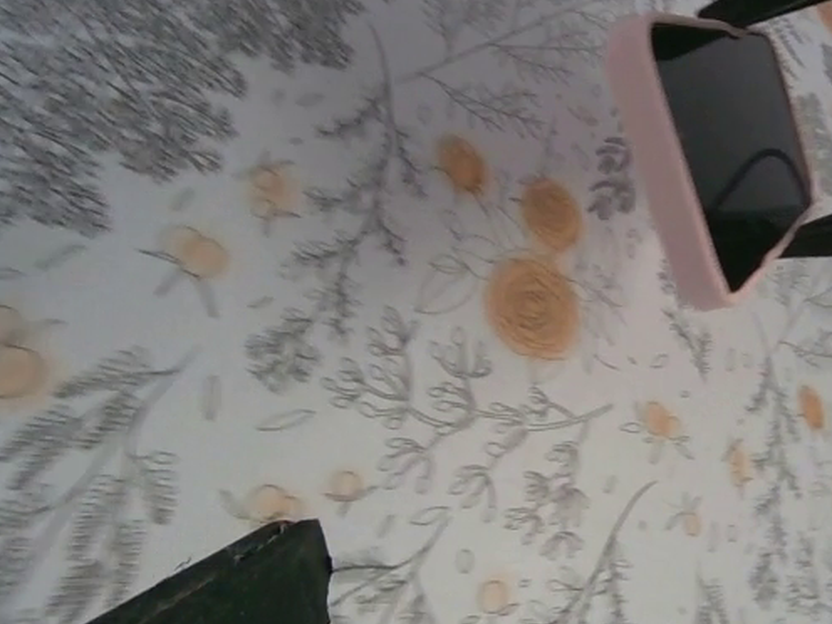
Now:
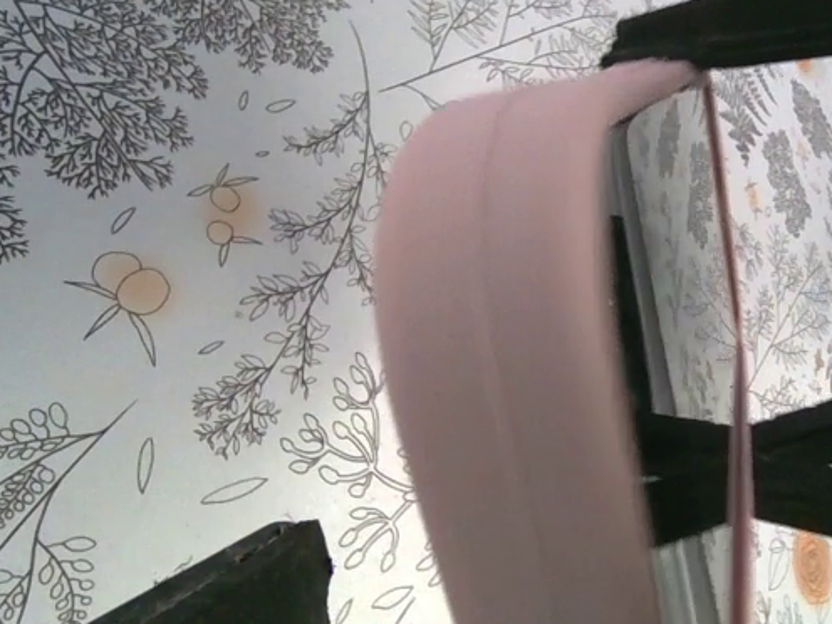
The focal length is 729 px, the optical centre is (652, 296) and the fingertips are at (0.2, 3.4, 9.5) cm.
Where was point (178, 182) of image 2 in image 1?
[226, 167]
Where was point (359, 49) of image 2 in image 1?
[378, 46]
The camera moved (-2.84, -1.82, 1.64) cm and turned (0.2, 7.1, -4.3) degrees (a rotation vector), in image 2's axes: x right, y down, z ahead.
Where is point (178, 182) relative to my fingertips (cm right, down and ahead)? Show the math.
Match in image 1: (226, 167)
Lens distortion: small
With the camera's turn undone = (226, 167) rotated by (-0.2, -7.1, 4.3) degrees = (107, 121)
Parallax in x = 107 - 178 = -71 px
Pixels from centre = 107 - 652 = -545 px
Depth = (focal length * move right - pixels from centre * move ahead) / parallax = (729 * (-2.84) - (-545) * 1.64) / (-71) = (-2070.36 - (-893.8)) / (-71) = -1176.56 / (-71) = 16.6 cm
Right of the camera = (x - centre x) * depth / focal length = (178 - 652) * 16.6 / 729 = -10.8 cm
Down from the camera = (y - centre y) * depth / focal length = (182 - 296) * 16.6 / 729 = -2.6 cm
Offset = (right, down, depth) - fingertips = (-10.8, -2.6, 16.6) - (0.2, 3.4, 9.5) = (-11.0, -6.0, 7.1) cm
Between the fingers? no
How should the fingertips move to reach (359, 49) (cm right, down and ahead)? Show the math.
Match in image 1: (378, 46)
Lens distortion: small
With the camera's turn undone = (378, 46) rotated by (-0.2, -7.1, 4.3) degrees = (291, 11)
Parallax in x = 291 - 359 = -68 px
Pixels from centre = 291 - 652 = -361 px
Depth = (focal length * move right - pixels from centre * move ahead) / parallax = (729 * (-2.84) - (-361) * 1.64) / (-68) = (-2070.36 - (-592.04)) / (-68) = -1478.32 / (-68) = 21.7 cm
Right of the camera = (x - centre x) * depth / focal length = (359 - 652) * 21.7 / 729 = -8.7 cm
Down from the camera = (y - centre y) * depth / focal length = (49 - 296) * 21.7 / 729 = -7.4 cm
Offset = (right, down, depth) - fingertips = (-8.7, -7.4, 21.7) - (0.2, 3.4, 9.5) = (-8.9, -10.8, 12.2) cm
Between the fingers? no
